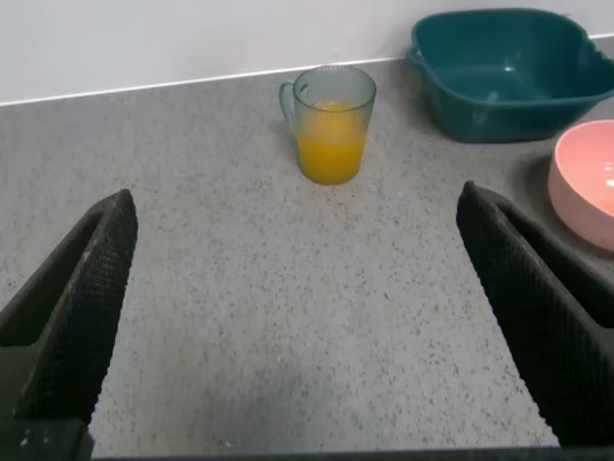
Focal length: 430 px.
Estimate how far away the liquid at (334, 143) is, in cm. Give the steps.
Real size ~ 7.0 cm
Edge pixels: (298, 143), (363, 143)
Size in the image = 363 - 298 = 65 px
Distance = focal length * real size / size in the image = 430 * 7.0 / 65 = 46.3 cm
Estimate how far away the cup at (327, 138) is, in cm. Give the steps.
Real size ~ 12.9 cm
Edge pixels: (327, 66), (327, 184)
Size in the image = 184 - 66 = 118 px
Distance = focal length * real size / size in the image = 430 * 12.9 / 118 = 47.0 cm
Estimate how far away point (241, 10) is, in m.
0.602
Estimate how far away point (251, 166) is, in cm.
53.2
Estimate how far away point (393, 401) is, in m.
0.343
